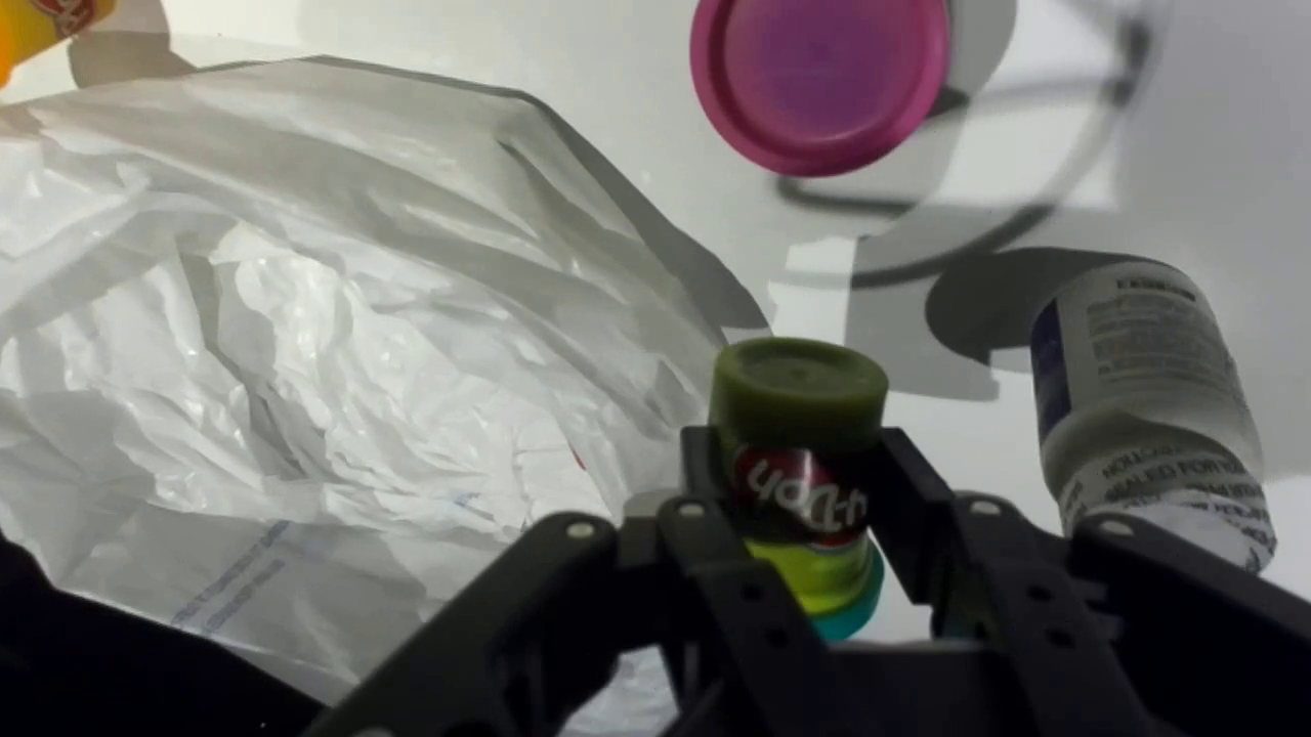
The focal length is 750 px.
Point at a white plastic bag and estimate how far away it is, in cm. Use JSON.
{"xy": [343, 303], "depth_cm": 31.9}
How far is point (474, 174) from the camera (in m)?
0.22
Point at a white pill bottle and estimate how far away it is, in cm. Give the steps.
Location: (1149, 441)
Edges: (1041, 441), (1247, 406)
Size in the image = √((1247 − 1041)² + (441 − 406)²) = 209 px
Real size ≈ 4.8 cm
Depth = focal length × real size ÷ size in the image = 750 × 4.8 ÷ 209 = 17.2 cm
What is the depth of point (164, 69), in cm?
27.4
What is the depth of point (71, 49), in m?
0.28
